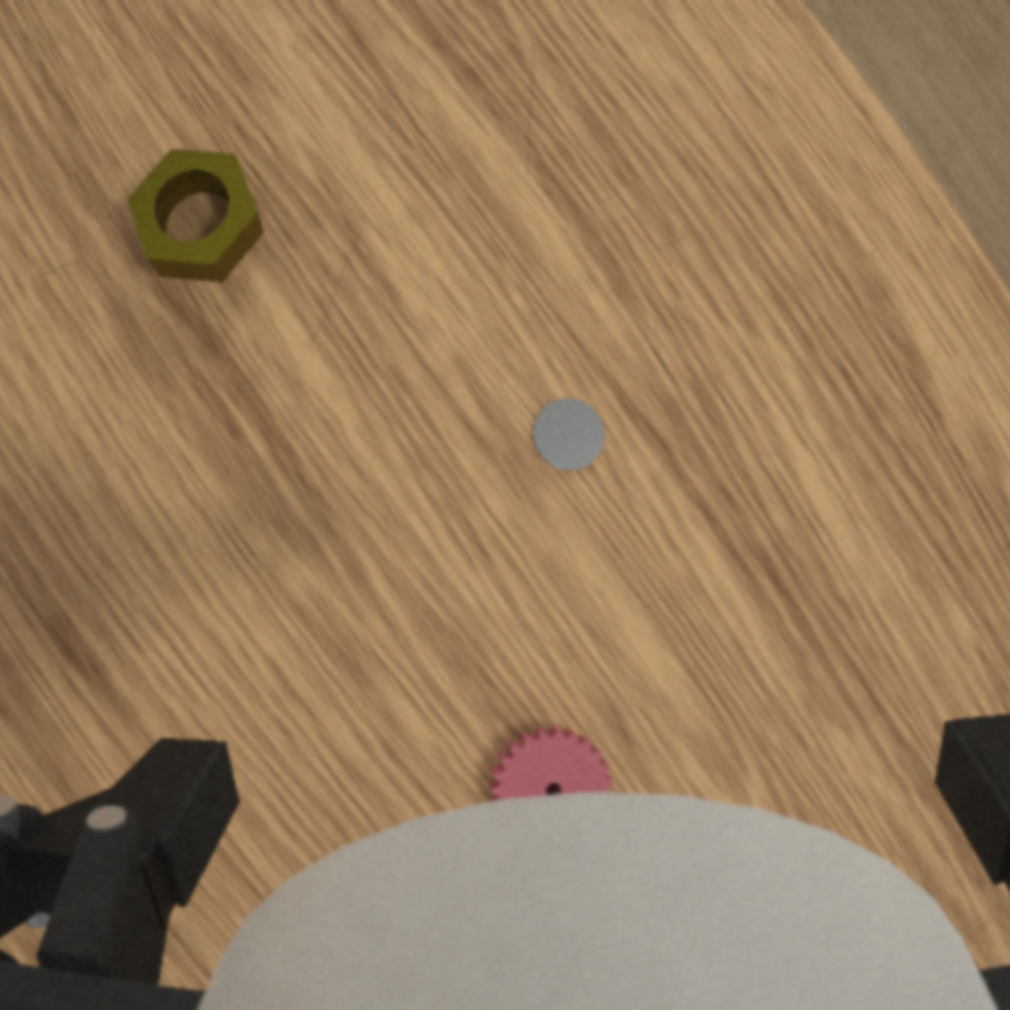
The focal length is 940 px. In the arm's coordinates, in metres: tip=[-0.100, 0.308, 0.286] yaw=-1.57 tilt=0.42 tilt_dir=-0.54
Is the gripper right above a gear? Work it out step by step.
Gear: at (547, 766)
Where the gripper would land: (452, 645)
Gap right in the image ≈ 0.029 m
Gap up in the image ≈ -0.039 m
Image right, in the arm's axes = (cos(yaw), sin(yaw)) = (cos(-1.57), sin(-1.57)) = (0.001, -1.000)
Image up, in the arm's axes = (-sin(yaw), cos(yaw)) = (1.000, 0.001)
Move = gap right × image right + gap up × image up = 0.029 × (0.001, -1.000) + (-0.039) × (1.000, 0.001) = (-0.039, -0.029) m
New position = tip + move = (-0.100, 0.308) + (-0.039, -0.029) = (-0.139, 0.279) m
Length of the move = √((-0.039)² + (-0.029)²) = 0.049 m
Lined up (within 0.02 m)? 0.049 ≥ 0.02, so no
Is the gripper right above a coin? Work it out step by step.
Coin: at (569, 434)
Where the gripper would land: (452, 645)
Gap right in the image ≈ 0.041 m
Gap up in the image ≈ 0.069 m
Image right, in the arm's axes = (cos(yaw), sin(yaw)) = (cos(-1.57), sin(-1.57)) = (0.001, -1.000)
Image up, in the arm's axes = (-sin(yaw), cos(yaw)) = (1.000, 0.001)
Move = gap right × image right + gap up × image up = 0.041 × (0.001, -1.000) + 0.069 × (1.000, 0.001) = (0.069, -0.041) m
New position = tip + move = (-0.100, 0.308) + (0.069, -0.041) = (-0.031, 0.267) m
Length of the move = √(0.069² + (-0.041)²) = 0.080 m
Lined up (within 0.02 m)? 0.080 ≥ 0.02, so no
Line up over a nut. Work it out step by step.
Nut: at (183, 185)
Where the gripper would land: (452, 645)
Gap right in the image ≈ -0.088 m
Gap up in the image ≈ 0.153 m
Image right, in the arm's axes = (cos(yaw), sin(yaw)) = (cos(-1.57), sin(-1.57)) = (0.001, -1.000)
Image up, in the arm's axes = (-sin(yaw), cos(yaw)) = (1.000, 0.001)
Move = gap right × image right + gap up × image up = -0.088 × (0.001, -1.000) + 0.153 × (1.000, 0.001) = (0.153, 0.088) m
New position = tip + move = (-0.100, 0.308) + (0.153, 0.088) = (0.053, 0.396) m
Length of the move = √(0.153² + 0.088²) = 0.177 m
Lined up already (within 0.02 m)? 0.177 ≥ 0.02, so no
